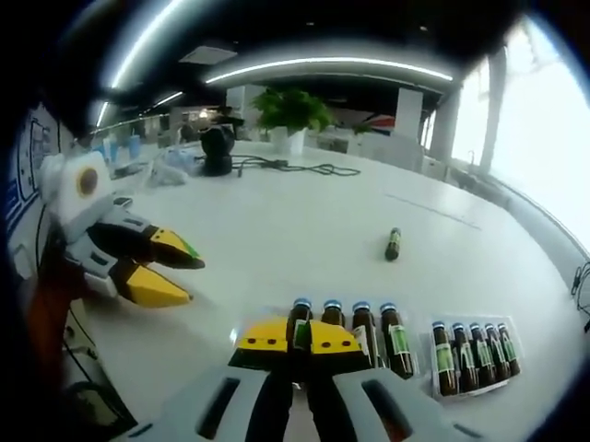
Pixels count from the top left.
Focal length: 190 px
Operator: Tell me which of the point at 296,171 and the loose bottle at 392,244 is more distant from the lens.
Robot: the point at 296,171
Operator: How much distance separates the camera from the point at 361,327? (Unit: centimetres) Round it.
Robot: 13cm
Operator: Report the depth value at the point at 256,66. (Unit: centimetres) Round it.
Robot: 343cm
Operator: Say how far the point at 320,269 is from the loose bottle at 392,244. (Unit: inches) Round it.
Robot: 4in
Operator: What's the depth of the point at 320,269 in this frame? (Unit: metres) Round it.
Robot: 0.21m
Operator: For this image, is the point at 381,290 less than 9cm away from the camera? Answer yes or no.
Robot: no
